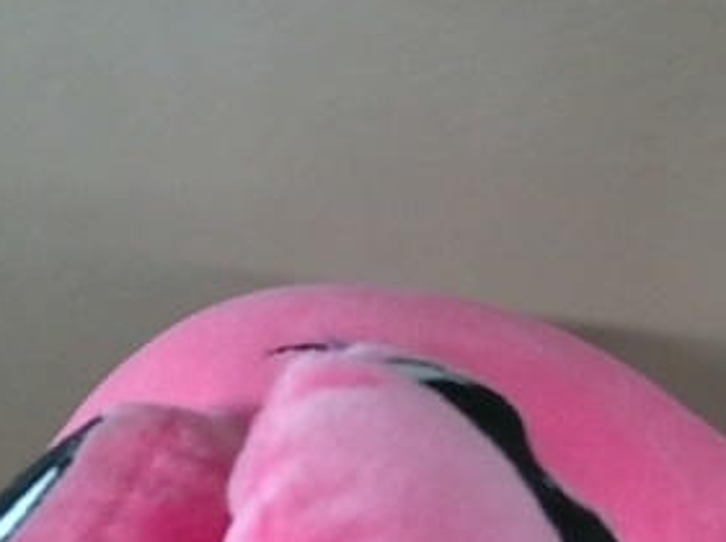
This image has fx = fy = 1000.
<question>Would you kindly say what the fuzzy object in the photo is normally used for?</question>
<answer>It is normally used for cuddling and playing.</answer>
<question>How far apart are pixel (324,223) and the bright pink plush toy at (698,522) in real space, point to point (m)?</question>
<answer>0.156 m</answer>
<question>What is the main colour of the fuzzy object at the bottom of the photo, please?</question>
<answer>The fuzzy object is mainly pink.</answer>
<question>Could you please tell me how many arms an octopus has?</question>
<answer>Eight arms</answer>
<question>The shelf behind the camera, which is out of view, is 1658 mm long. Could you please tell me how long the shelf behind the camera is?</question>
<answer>1658 mm</answer>
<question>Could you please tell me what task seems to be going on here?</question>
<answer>Handling a plush toy</answer>
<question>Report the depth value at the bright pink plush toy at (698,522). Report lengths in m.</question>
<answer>0.185 m</answer>
